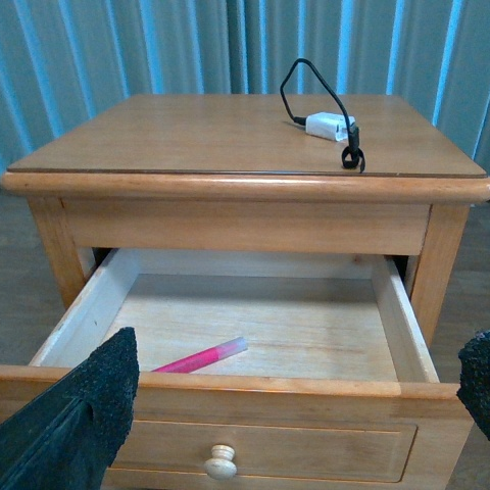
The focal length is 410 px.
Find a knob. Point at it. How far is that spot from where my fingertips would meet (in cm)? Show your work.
Where the fingertips would meet: at (294, 341), depth ≈ 10.0 cm
Knob: at (222, 462), depth ≈ 30.7 cm
Forward = object depth − fingertip depth = 30.7 − 10.0 = 20.7 cm
Right of the fingertips ≈ -3.8 cm
Down from the fingertips ≈ 13.9 cm
Total distance = √(forward² + right² + down²) = √(20.7² + (-3.8)² + 13.9²) = 25.2 cm
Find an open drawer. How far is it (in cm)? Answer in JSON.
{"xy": [191, 392], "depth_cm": 28.9}
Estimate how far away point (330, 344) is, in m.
0.461
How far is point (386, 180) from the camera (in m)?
0.376
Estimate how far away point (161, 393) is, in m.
0.291
